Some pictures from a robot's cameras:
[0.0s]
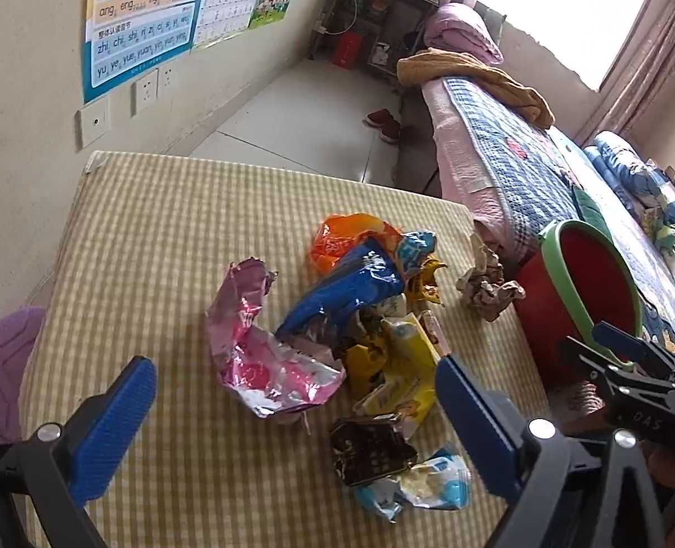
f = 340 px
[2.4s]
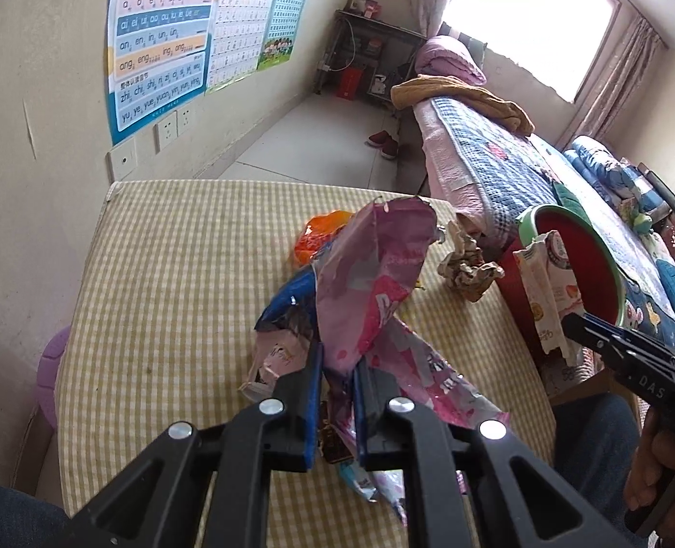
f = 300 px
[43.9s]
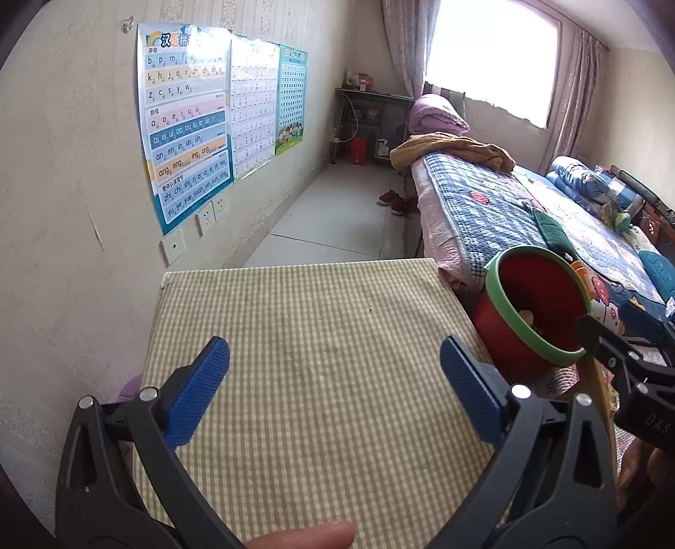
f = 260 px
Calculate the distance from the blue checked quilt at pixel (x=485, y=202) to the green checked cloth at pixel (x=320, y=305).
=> 68.9 cm
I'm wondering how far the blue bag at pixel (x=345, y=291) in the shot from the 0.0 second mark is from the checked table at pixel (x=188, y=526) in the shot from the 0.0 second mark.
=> 21.3 cm
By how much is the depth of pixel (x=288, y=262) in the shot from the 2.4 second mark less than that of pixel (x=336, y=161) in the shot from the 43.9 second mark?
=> 206.7 cm
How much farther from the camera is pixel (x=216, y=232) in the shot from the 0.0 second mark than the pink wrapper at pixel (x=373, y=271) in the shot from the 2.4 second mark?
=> 20.5 cm
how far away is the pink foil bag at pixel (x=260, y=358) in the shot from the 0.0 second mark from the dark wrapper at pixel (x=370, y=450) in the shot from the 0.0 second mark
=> 10.4 cm
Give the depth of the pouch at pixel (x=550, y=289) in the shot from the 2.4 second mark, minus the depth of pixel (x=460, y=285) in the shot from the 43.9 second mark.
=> -30.8 cm
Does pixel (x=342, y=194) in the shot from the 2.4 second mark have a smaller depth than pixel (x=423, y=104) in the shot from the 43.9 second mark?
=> yes
